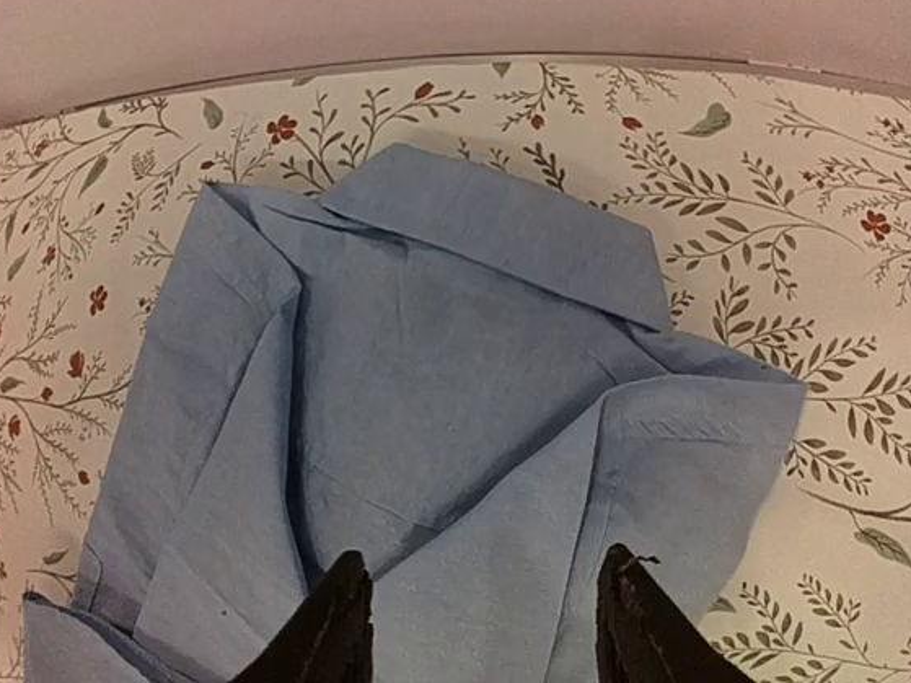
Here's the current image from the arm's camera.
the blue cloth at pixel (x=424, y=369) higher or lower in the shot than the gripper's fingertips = higher
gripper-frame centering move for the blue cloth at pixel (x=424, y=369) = 21 millimeters left, then 35 millimeters down
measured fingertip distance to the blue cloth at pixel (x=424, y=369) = 130 millimeters
